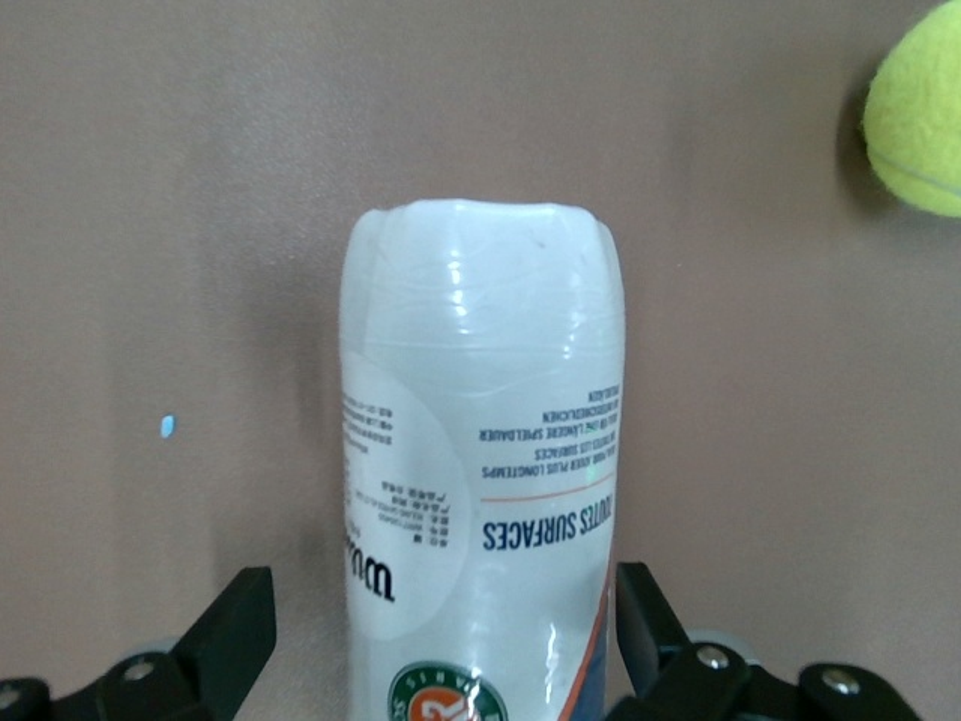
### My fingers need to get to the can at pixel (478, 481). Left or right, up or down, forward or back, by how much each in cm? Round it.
Relative to the jaws and in their own frame, the can at pixel (478, 481) is 1 cm right, 4 cm up and 3 cm back.

